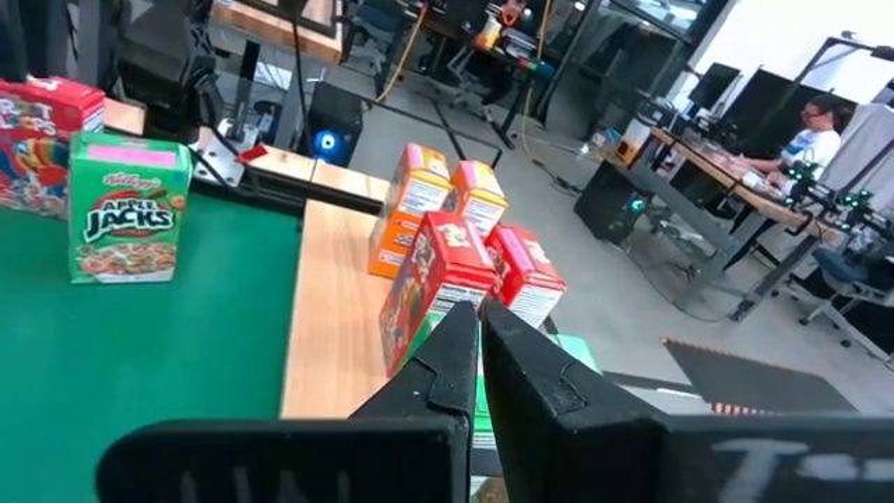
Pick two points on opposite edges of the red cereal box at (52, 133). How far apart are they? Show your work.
Physical span ~ 12.2 cm
Edge pixels: (52, 78), (52, 215)
Span in the image = 215 - 78 = 137 px
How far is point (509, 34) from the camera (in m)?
3.859
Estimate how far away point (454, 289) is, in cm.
32.2
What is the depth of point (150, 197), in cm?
35.1
